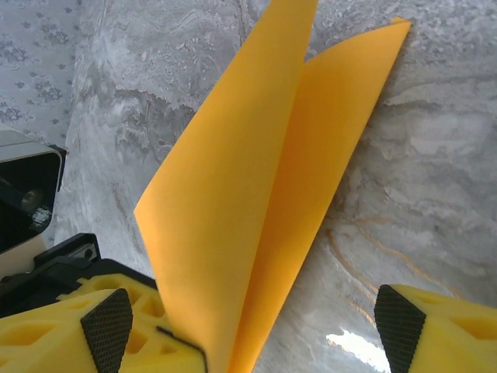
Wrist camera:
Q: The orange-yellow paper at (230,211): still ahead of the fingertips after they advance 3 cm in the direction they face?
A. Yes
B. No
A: B
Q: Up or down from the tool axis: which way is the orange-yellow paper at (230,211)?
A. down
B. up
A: B
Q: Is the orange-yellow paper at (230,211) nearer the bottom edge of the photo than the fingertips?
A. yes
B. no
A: B
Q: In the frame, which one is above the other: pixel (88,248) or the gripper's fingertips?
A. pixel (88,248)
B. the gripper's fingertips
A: A
